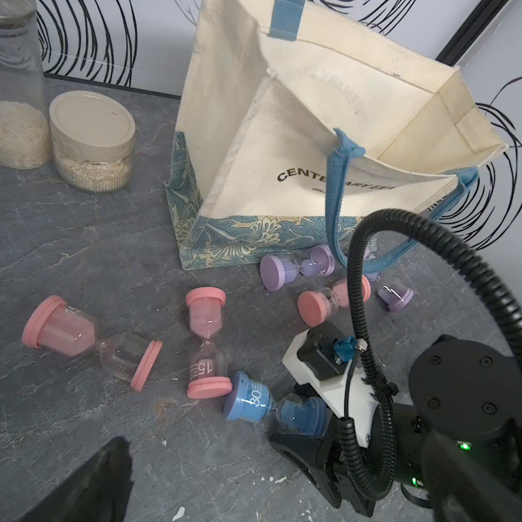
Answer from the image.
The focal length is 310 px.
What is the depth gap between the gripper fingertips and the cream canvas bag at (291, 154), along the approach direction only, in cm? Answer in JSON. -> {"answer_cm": 24}
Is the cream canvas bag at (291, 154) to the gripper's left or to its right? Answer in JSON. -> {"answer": "right"}
